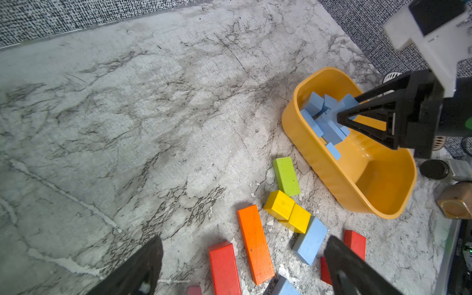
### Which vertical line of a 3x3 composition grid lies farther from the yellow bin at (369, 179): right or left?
left

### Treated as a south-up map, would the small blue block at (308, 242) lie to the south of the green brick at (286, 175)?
no

